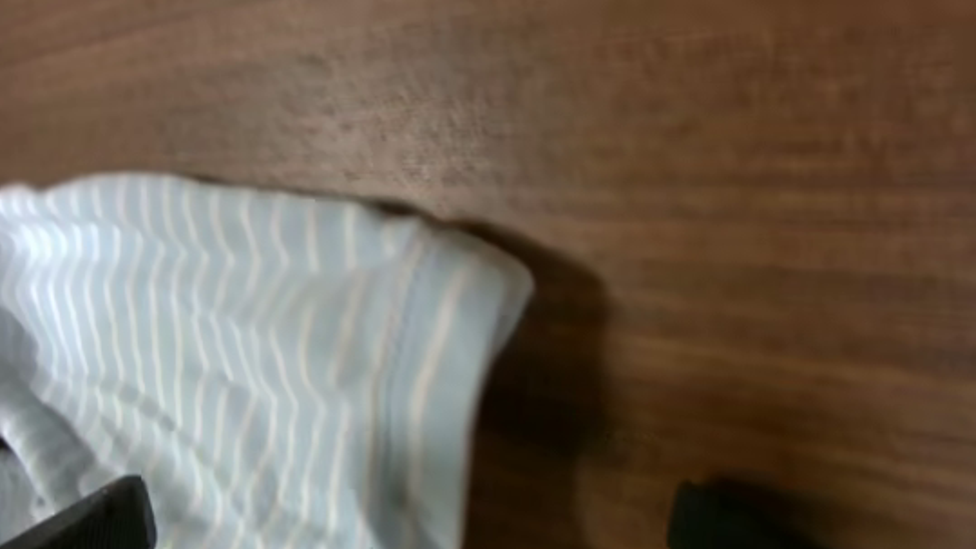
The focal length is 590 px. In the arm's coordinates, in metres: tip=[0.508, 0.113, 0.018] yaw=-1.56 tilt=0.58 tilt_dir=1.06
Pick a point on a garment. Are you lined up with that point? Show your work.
Garment: pixel (220, 339)
Spot straight below the gripper: (490, 449)
Offset right in the picture ≈ -0.078 m
Offset up in the picture ≈ 0.013 m
Picture right, in the arm's axes = (cos(yaw), sin(yaw)) = (cos(-1.56), sin(-1.56)) = (0.011, -1.000)
Picture up, in the arm's axes = (-sin(yaw), cos(yaw)) = (1.000, 0.011)
Move = offset right × picture right + offset up × picture up = -0.078 × (0.011, -1.000) + 0.013 × (1.000, 0.011) = (0.012, 0.078) m
Target = tip + move = (0.508, 0.113) + (0.012, 0.078) = (0.520, 0.191) m
Distance to move = √(0.012² + 0.078²) = 0.079 m
Lined up (within 0.02 m)? 0.079 ≥ 0.02, so no
